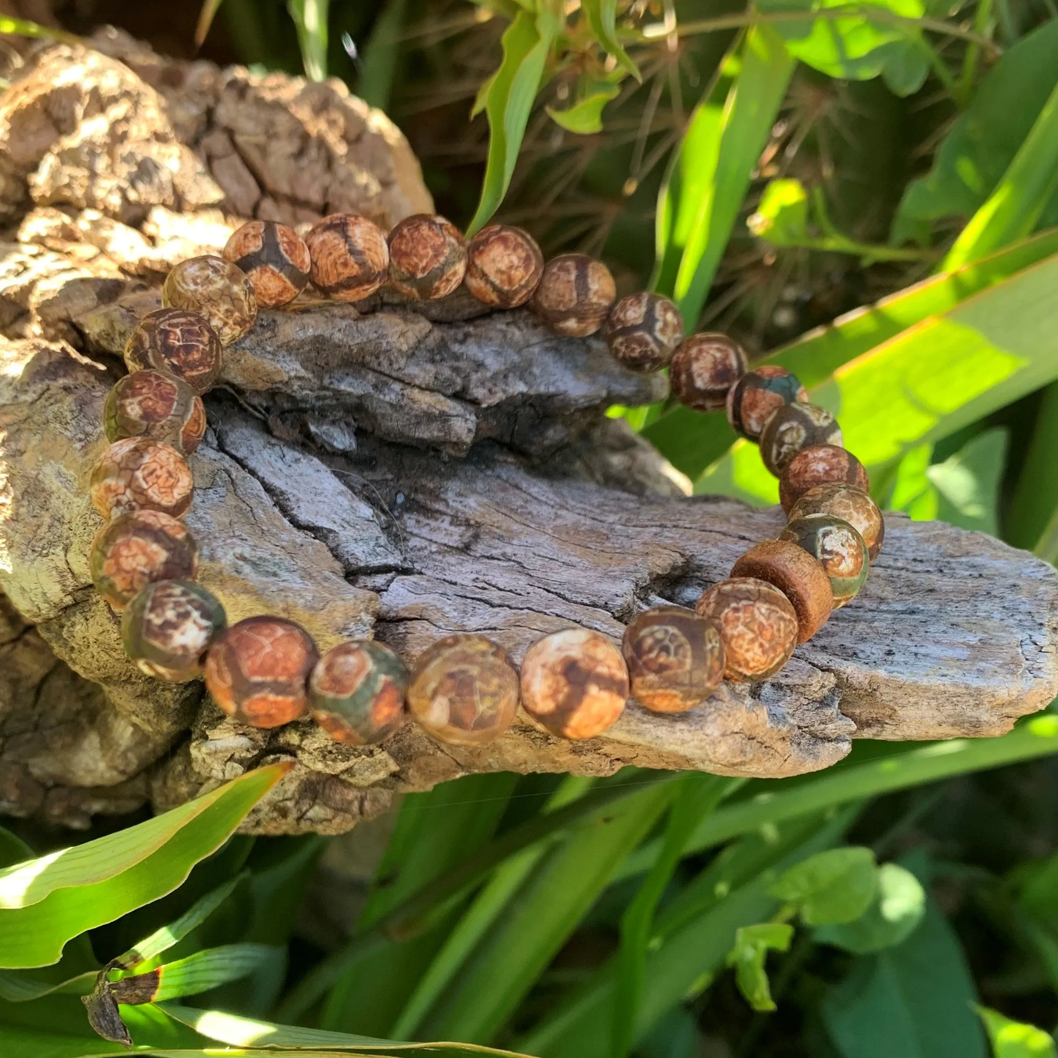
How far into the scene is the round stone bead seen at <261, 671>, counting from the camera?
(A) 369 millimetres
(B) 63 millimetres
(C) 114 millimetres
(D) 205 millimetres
(C) 114 millimetres
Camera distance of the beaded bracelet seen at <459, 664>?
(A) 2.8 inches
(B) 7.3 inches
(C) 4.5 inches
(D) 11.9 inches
(C) 4.5 inches
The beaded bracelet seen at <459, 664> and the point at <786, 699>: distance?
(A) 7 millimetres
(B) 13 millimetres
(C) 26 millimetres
(C) 26 millimetres
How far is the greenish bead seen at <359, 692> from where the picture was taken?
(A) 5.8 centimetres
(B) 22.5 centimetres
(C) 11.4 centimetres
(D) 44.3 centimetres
(C) 11.4 centimetres
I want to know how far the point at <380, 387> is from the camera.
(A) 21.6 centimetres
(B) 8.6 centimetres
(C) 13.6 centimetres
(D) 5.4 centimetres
(C) 13.6 centimetres
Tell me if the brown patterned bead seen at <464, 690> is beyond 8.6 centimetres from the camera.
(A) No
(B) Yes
(B) Yes
